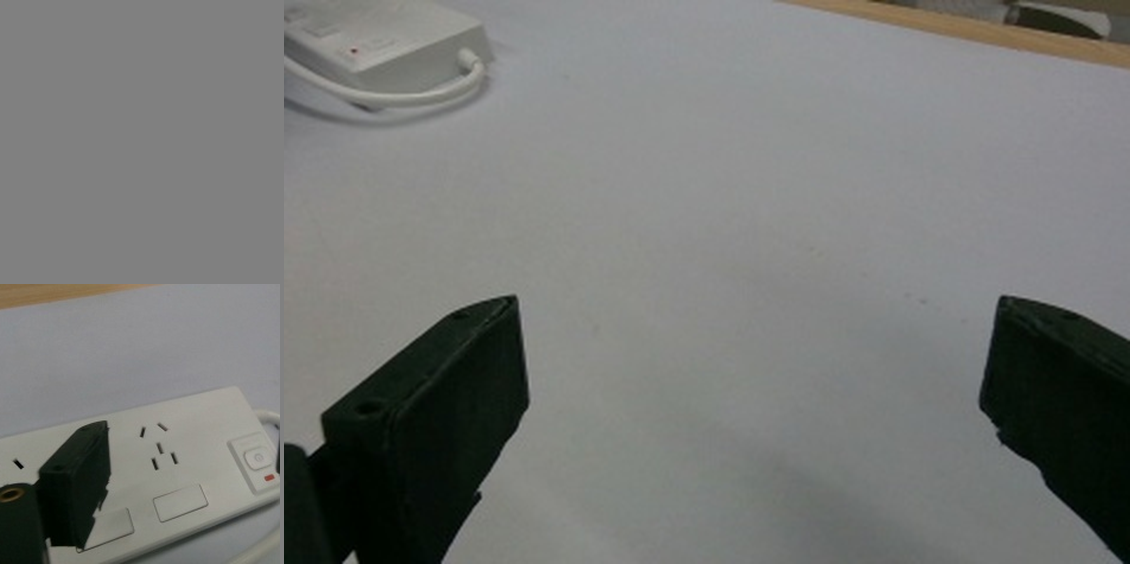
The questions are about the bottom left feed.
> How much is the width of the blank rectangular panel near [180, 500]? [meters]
Looks like 0.014 meters.
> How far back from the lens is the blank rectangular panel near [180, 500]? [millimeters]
The depth is 146 millimeters.
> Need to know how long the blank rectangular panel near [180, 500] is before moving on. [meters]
Estimated 0.028 meters.
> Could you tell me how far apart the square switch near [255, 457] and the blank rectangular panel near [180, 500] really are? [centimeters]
~5.7 centimeters
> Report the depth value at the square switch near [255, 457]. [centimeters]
It's roughly 16.6 centimeters from the lens.
